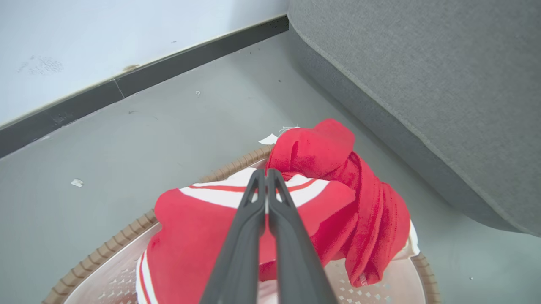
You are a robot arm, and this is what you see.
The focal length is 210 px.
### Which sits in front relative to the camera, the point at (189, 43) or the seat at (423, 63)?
seat at (423, 63)

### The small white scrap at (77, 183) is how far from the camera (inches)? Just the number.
11.8

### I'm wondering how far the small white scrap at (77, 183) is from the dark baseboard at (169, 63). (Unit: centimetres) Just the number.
25.1

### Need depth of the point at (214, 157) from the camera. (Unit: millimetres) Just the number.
357

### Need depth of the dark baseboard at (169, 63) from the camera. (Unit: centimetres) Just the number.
39.3

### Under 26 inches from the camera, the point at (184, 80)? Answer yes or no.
yes

